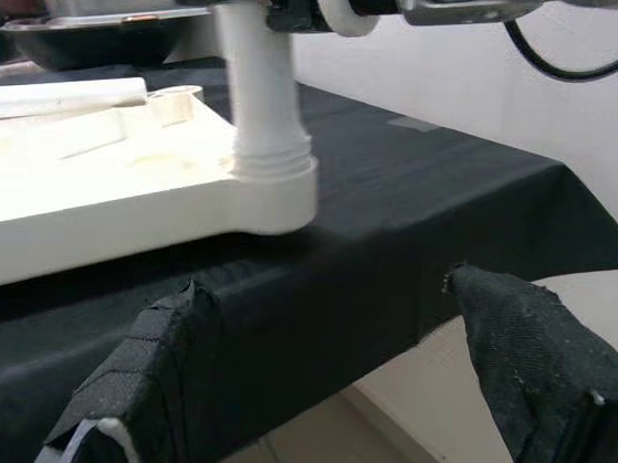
With the spot at column 537, row 416 as zero, what's the depth of the socket seen at column 272, row 189? Round it.
19 cm.

Which one is deeper in the image, the spot at column 264, row 274 or the spot at column 108, row 449?
The spot at column 264, row 274.

Estimate the real-world distance between the socket seen at column 272, row 189 and the spot at column 274, row 30. Round it.
8 cm.

Estimate the camera's range to the spot at column 107, row 388. Round it.
7 cm.

Determine the distance from the spot at column 107, row 388 to the spot at column 537, row 416. Round it.
7 cm.

Please report the distance between the lens and the spot at column 274, row 30. Round it.
22 cm.

As seen in the photo, which lies farther from the camera: the spot at column 456, row 129 or the spot at column 198, row 366?
The spot at column 456, row 129.

How distant is the spot at column 264, row 274 from the spot at column 108, row 449? Round it.
19 cm.

